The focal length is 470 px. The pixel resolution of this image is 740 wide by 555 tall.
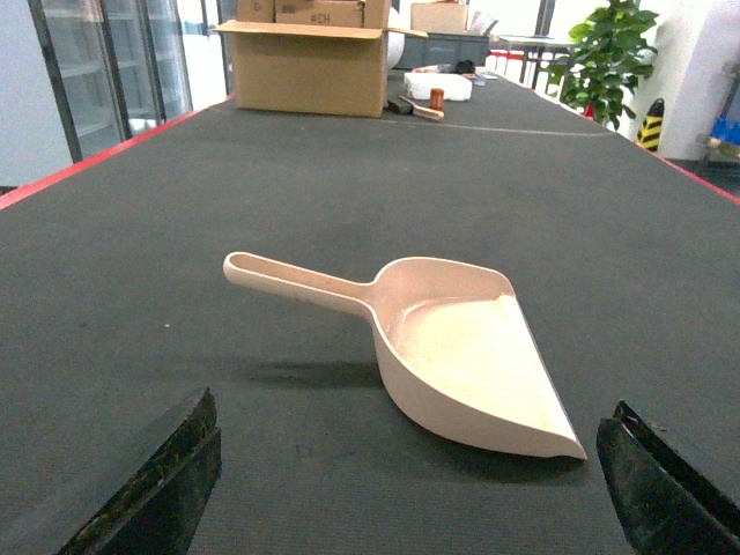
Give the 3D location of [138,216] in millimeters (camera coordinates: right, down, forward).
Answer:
(-367, -107, 697)

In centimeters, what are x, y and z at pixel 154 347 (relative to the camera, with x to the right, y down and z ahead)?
(-20.9, 5.5, 42.5)

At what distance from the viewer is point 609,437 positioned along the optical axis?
3.87 inches

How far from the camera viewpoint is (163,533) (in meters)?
0.078

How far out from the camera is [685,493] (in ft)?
0.249

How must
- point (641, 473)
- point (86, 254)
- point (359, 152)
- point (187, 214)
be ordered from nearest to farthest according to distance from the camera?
point (641, 473)
point (86, 254)
point (187, 214)
point (359, 152)

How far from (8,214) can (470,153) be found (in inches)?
36.19

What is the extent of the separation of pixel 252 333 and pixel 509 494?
27.0 cm

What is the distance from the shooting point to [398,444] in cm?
34.0

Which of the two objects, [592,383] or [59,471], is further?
[592,383]

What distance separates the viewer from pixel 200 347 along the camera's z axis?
1.406 ft

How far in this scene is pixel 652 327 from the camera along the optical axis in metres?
0.490

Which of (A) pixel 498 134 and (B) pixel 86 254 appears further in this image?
(A) pixel 498 134

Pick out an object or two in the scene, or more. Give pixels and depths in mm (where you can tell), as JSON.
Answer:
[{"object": "cardboard box", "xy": [306, 64]}, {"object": "tray", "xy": [457, 348], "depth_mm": 437}]

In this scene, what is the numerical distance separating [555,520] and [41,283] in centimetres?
56.0

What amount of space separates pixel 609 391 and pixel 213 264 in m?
0.459

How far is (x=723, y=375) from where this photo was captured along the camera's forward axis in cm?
42.6

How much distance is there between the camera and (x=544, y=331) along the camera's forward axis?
18.80 inches
